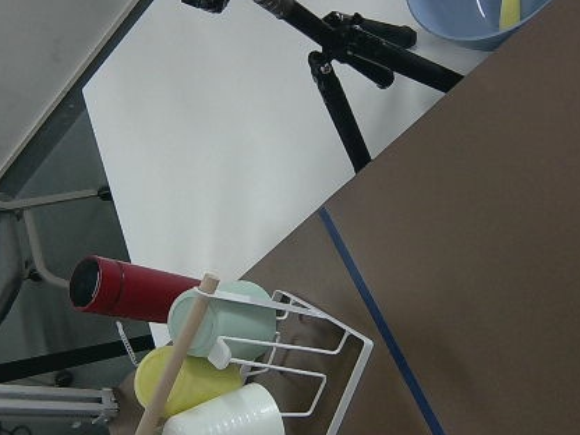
the spot at [335, 271] depth: 65.9 centimeters.
the spot at [188, 128] depth: 103.9 centimeters.
the spot at [247, 181] depth: 92.3 centimeters.
the spot at [141, 120] depth: 113.2 centimeters.
the spot at [18, 282] depth: 192.5 centimeters.
the spot at [52, 87] depth: 266.0 centimeters.
the spot at [377, 9] range from camera: 84.7 centimeters.
